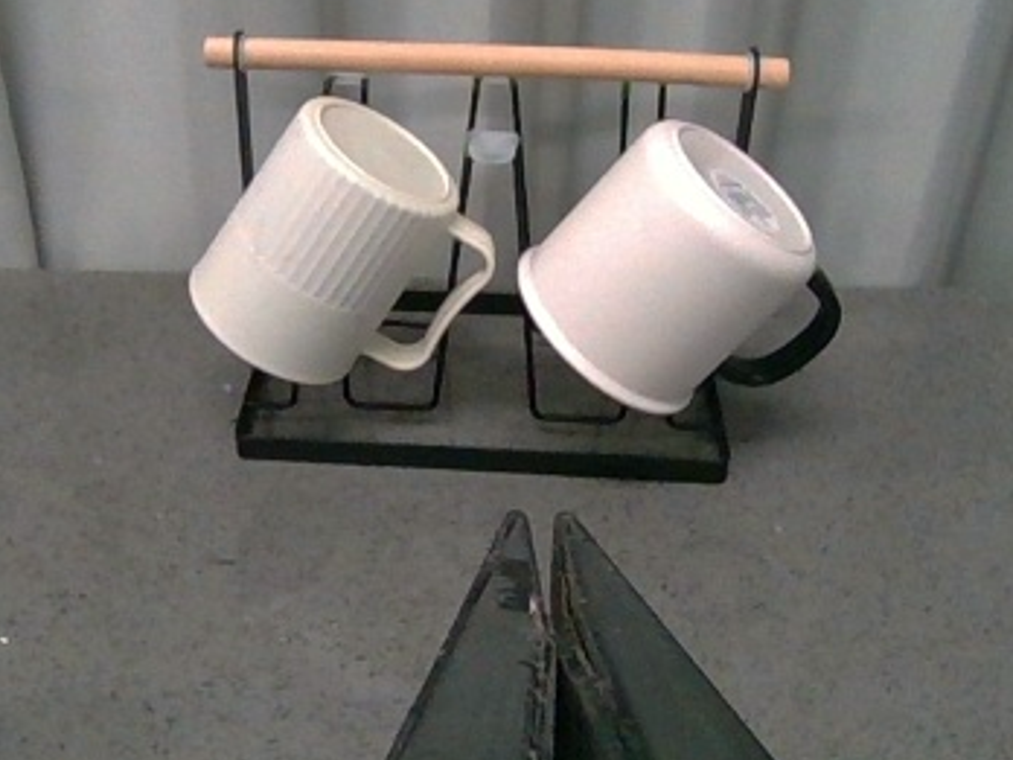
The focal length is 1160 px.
> Which way does the smooth white mug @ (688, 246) slide in the picture if it's pulled away from the cup, right or left?
(A) right (B) left
(A) right
> Which piece, right or left, would the smooth white mug land in if the picture were sliced top to bottom at a point between the smooth white mug and the cup?
(A) left (B) right
(B) right
